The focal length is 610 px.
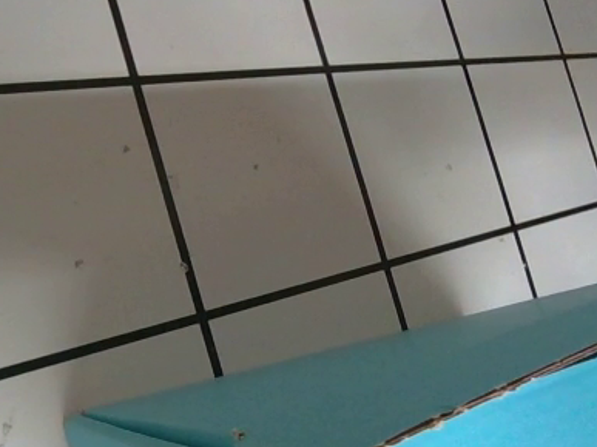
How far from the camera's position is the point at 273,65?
0.292 metres

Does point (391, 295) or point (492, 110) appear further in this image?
point (492, 110)

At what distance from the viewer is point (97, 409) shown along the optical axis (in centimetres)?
20.5

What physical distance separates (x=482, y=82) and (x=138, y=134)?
21.6 cm

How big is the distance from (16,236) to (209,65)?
113mm

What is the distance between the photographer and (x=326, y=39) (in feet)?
1.028

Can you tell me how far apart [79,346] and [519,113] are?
292 mm

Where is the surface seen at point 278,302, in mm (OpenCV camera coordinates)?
(-9, 34, 260)

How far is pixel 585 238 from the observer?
387mm

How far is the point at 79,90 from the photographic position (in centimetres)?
23.9

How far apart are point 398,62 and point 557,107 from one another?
0.430 ft

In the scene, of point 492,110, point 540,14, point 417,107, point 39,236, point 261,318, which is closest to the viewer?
point 39,236

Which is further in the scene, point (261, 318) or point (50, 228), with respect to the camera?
point (261, 318)

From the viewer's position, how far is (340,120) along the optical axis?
0.305 meters

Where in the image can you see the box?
(475, 389)

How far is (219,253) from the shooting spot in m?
0.252

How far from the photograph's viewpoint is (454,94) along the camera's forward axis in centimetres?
35.4

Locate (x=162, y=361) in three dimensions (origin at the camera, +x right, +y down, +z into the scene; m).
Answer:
(-0.052, 0.053, 0.227)
